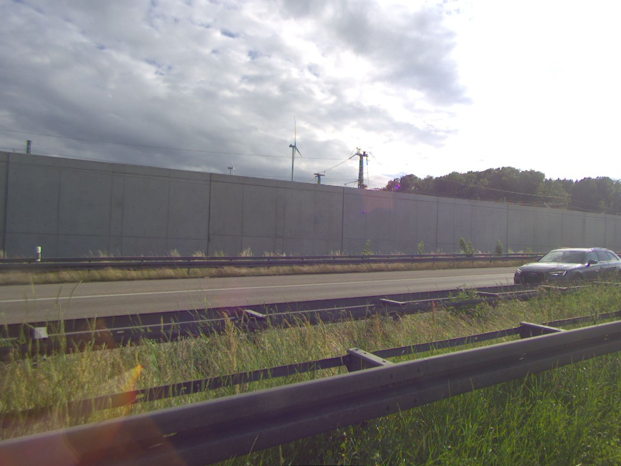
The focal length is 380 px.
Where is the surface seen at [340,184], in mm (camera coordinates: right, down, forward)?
(2314, -3549, 29037)

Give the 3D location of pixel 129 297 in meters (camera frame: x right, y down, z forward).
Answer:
(-4.74, 1.63, 10.22)

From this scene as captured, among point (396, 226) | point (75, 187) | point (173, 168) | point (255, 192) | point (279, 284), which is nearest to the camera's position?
point (279, 284)

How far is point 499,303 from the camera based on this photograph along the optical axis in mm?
5990

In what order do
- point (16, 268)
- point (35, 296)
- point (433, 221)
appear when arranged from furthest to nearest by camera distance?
point (433, 221) → point (16, 268) → point (35, 296)

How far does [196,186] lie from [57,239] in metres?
7.81

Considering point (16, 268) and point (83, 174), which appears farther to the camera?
point (83, 174)

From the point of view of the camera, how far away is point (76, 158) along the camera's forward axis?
21.1m

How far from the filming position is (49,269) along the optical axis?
16.0 metres

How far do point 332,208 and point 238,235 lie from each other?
7461 mm

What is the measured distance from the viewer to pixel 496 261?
27.9 m

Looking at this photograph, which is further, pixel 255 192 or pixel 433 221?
pixel 433 221

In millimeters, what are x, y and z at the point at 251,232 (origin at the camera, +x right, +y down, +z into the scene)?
(-3911, -63, 25713)

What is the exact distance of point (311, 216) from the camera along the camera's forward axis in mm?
27874

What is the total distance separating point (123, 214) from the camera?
72.7ft

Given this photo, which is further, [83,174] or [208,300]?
[83,174]

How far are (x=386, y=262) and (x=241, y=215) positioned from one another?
9860 millimetres

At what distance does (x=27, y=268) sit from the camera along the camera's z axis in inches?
592

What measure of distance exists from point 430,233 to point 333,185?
10.7 meters

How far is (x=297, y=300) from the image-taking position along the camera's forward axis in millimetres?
9882

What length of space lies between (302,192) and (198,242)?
8.04 m

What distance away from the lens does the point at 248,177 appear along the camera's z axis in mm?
25606

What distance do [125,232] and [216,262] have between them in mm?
7206
